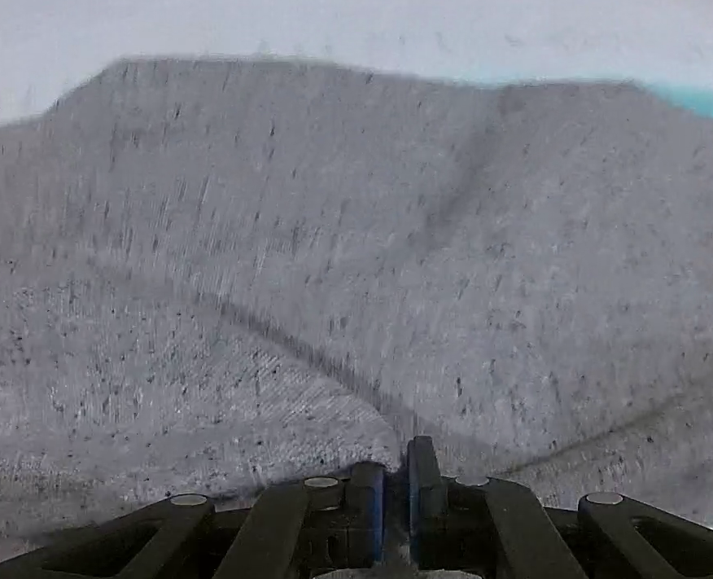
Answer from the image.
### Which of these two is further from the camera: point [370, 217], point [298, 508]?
point [370, 217]

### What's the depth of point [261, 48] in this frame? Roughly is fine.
approx. 0.30 m

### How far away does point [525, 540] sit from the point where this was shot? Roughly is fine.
approx. 0.08 m

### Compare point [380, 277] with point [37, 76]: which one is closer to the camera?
point [380, 277]

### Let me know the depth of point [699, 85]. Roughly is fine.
approx. 0.31 m

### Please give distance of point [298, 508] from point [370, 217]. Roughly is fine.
approx. 0.12 m

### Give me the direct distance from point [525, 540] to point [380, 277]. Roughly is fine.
approx. 0.11 m

